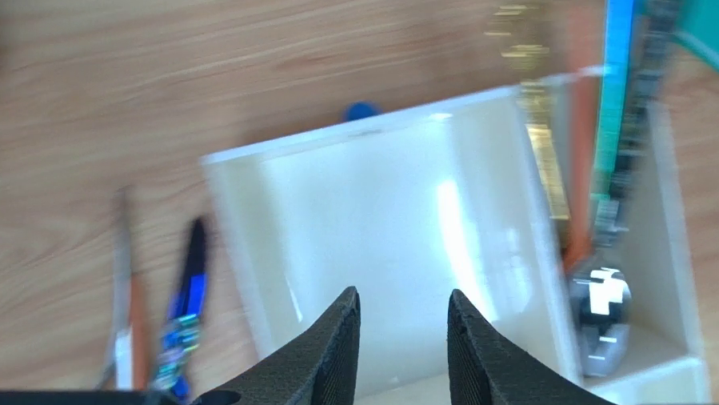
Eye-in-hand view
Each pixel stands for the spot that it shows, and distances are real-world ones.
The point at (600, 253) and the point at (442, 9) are 17.1 centimeters apart.
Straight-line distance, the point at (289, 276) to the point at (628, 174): 19.8 centimeters.
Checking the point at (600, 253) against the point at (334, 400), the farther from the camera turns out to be the point at (600, 253).
